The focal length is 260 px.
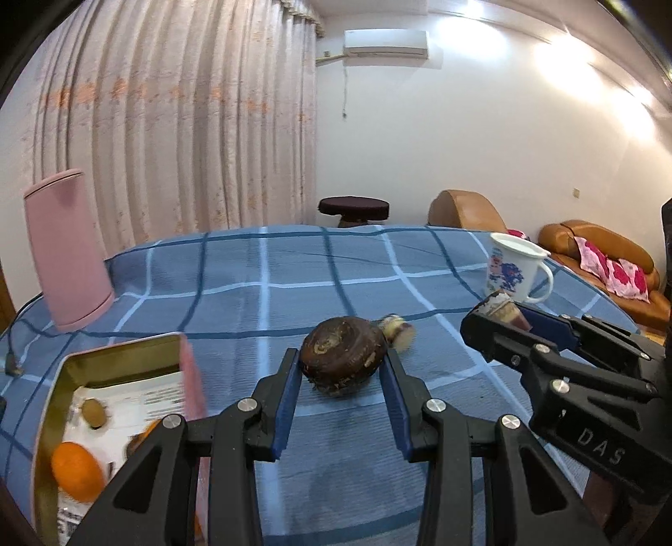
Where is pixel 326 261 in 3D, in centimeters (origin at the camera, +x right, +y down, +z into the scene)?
(-1.8, -4.4, 40.5)

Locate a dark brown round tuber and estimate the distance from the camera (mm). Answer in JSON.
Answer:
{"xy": [342, 351], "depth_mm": 105}

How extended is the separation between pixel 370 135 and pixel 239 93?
141.0 centimetres

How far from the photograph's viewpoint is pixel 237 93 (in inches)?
44.01

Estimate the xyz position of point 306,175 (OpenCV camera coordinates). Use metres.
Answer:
(-0.304, -1.079, 2.272)

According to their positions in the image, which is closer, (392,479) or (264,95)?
(392,479)

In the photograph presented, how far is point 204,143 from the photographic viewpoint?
1.071 meters

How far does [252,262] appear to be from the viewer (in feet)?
1.266

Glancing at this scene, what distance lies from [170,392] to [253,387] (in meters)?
0.079

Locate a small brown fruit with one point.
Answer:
[95, 414]

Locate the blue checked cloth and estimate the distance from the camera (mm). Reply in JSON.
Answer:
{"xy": [261, 303], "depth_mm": 318}

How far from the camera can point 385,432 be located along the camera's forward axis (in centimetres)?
16.9

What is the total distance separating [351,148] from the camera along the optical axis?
229.7 cm

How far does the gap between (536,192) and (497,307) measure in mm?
2757

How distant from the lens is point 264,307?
1.018 ft

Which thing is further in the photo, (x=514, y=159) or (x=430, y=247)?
(x=514, y=159)

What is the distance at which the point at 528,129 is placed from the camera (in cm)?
161.4

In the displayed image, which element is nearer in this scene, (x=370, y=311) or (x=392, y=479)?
(x=392, y=479)

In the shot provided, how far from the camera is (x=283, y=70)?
1.472 m

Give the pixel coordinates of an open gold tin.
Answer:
[59,378]

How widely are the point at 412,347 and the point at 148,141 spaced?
1297 millimetres
